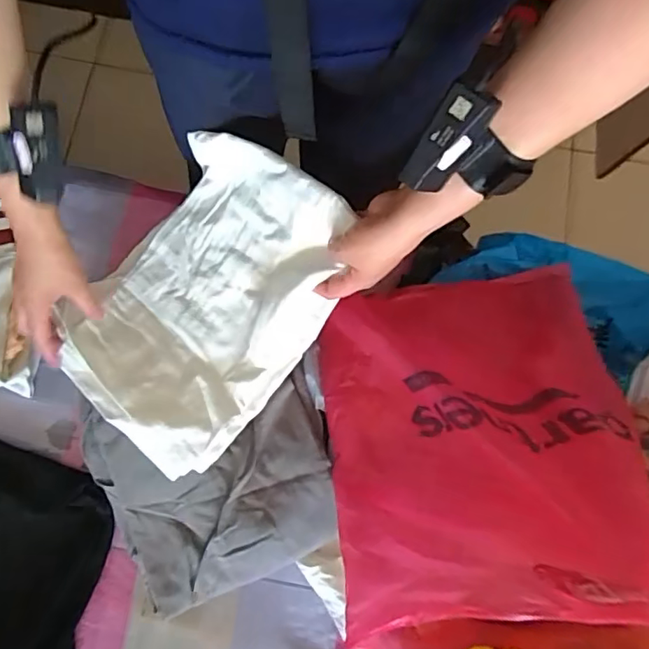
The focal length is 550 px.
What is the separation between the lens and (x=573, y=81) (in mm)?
341

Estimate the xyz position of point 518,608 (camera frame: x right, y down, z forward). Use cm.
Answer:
(12.8, 19.6, 40.0)

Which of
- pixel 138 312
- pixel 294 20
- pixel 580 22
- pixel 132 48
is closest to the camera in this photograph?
pixel 580 22

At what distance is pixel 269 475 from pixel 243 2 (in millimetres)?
469

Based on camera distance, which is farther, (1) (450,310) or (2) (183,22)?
(1) (450,310)

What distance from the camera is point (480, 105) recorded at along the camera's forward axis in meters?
0.358

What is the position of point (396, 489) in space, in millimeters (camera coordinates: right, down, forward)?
(65, 166, 562)

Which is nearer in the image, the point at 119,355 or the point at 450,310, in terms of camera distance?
the point at 119,355

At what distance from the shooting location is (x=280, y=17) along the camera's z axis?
404 millimetres

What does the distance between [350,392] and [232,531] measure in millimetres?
202

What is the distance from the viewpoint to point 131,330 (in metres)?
0.623

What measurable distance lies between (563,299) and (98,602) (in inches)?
25.67

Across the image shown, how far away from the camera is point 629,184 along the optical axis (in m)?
2.254

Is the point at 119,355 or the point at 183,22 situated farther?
the point at 119,355

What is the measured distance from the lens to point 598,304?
2.457 feet

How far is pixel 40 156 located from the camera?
1.230ft

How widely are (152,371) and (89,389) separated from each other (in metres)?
0.074

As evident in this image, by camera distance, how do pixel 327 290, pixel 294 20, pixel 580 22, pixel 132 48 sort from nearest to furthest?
pixel 580 22 → pixel 294 20 → pixel 327 290 → pixel 132 48

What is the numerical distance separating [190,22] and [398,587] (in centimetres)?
48.3

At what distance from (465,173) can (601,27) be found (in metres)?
0.114

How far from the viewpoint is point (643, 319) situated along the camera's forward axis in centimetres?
72.4

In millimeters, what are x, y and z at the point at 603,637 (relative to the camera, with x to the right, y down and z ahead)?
(239, 279, 528)

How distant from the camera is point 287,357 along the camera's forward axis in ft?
1.948
